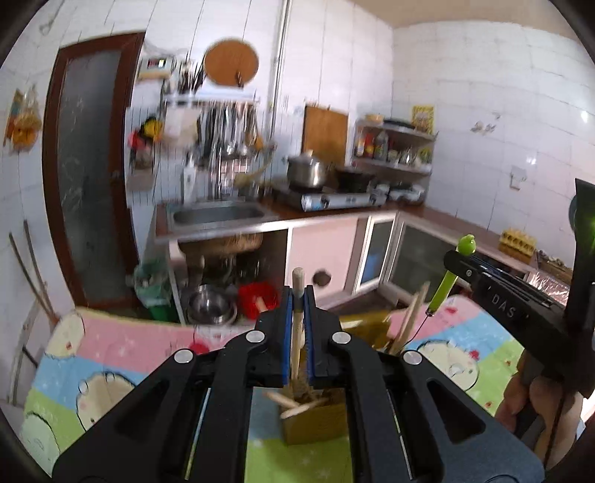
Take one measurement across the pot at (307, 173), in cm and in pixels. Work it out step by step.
Actual size ≈ 22.7 cm
Edges: (287, 171), (326, 171)
Size in pixels = 326 − 287 = 39 px
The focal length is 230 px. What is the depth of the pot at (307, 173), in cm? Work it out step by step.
Distance = focal length × actual size ÷ size in pixels = 230 × 22.7 ÷ 39 = 133.9 cm
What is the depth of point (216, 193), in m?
1.353
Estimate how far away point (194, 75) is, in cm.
99.9
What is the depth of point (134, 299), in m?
1.300
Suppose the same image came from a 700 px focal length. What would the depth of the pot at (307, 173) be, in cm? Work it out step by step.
Distance = focal length × actual size ÷ size in pixels = 700 × 22.7 ÷ 39 = 407.4 cm
